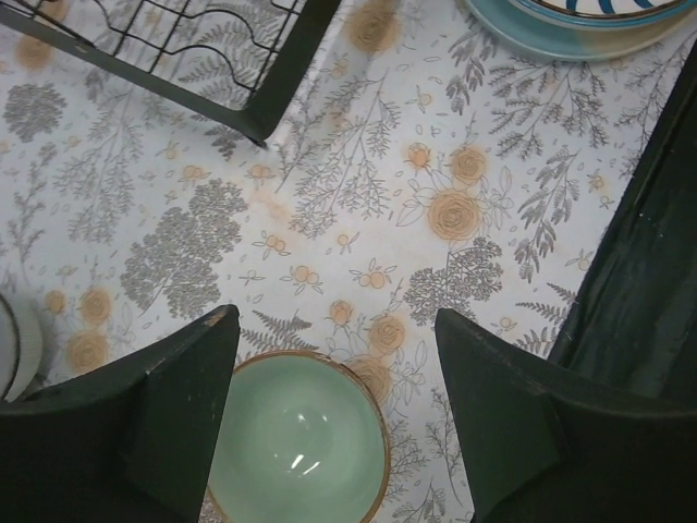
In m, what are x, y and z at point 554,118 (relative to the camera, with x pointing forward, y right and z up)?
(0.332, 0.168, 0.115)

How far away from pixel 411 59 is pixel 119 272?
305 mm

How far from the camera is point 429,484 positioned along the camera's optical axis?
0.32 meters

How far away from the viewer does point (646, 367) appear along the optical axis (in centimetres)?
30.8

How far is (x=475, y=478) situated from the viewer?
0.11 m

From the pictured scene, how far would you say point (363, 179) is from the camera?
1.134 feet

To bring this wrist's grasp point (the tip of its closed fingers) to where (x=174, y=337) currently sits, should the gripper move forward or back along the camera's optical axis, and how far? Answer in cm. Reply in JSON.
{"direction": "back", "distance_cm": 3.7}

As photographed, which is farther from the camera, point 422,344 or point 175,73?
point 175,73

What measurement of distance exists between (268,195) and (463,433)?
275 mm

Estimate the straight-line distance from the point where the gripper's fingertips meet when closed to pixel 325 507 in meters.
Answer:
0.18

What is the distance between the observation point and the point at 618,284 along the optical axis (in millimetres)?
315

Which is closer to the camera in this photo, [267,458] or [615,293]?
[267,458]

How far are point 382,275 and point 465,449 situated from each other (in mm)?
225

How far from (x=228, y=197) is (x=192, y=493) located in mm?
282

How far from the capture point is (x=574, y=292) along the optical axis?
318 millimetres

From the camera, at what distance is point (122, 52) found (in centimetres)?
38.4

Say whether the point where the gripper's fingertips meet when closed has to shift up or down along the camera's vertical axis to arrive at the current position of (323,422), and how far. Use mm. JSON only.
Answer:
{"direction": "down", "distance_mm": 88}

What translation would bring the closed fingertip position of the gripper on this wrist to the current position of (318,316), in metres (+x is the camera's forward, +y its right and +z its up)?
(0.191, -0.016, -0.022)

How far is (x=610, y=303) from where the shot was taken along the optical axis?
31.5cm

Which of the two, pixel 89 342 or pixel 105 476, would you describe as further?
pixel 89 342

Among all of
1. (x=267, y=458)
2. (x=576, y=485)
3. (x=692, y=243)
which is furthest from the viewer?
(x=692, y=243)

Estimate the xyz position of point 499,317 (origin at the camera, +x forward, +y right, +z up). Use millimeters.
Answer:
(323, 121, -40)

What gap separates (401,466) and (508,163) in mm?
247

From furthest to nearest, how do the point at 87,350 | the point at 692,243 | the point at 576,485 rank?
the point at 87,350, the point at 692,243, the point at 576,485

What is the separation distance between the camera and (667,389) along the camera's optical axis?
0.30 m

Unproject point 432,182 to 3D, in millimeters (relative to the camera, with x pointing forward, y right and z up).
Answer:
(339, 74, 66)

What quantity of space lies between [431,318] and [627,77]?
0.24 metres
